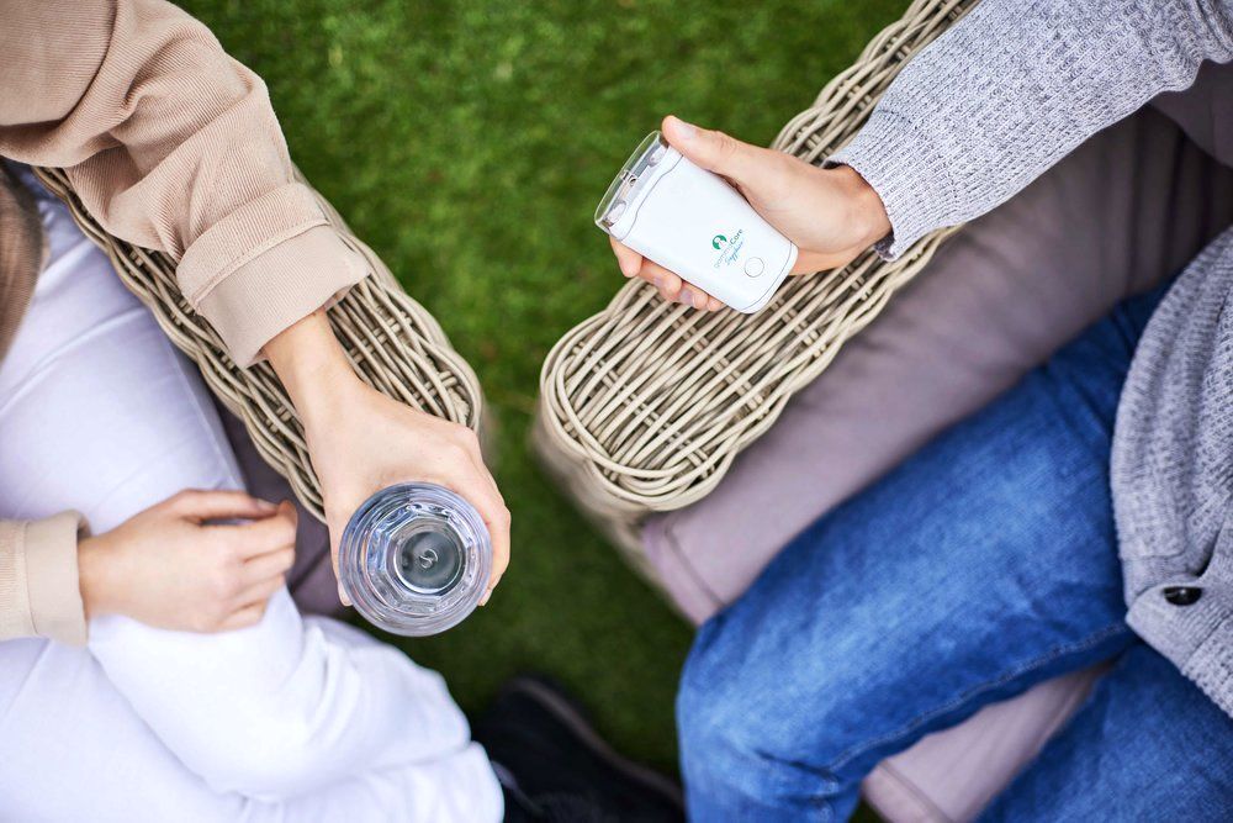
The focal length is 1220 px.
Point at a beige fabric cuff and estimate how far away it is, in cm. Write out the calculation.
Location: (280, 290)
Edge pixels: (217, 330), (349, 247)
Size in the image = √((349 - 217)² + (330 - 247)²) = 156 px
Actual size ≈ 9.1 cm
Distance from the camera = focal length × actual size / size in the image = 1220 × 9.1 / 156 = 71.2 cm
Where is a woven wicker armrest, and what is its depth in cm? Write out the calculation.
Location: (356, 325)
Edge pixels: (35, 169), (479, 410)
Size in the image = √((479 - 35)² + (410 - 169)²) = 505 px
Actual size ≈ 31.3 cm
Distance from the camera = focal length × actual size / size in the image = 1220 × 31.3 / 505 = 75.6 cm
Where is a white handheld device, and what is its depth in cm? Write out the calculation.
Location: (694, 226)
Edge pixels: (618, 174), (778, 285)
Size in the image = √((778 - 618)² + (285 - 174)²) = 195 px
Actual size ≈ 11.4 cm
Distance from the camera = focal length × actual size / size in the image = 1220 × 11.4 / 195 = 71.3 cm
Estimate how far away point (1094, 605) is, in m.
0.824
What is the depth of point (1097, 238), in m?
0.885
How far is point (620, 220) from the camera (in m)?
0.699
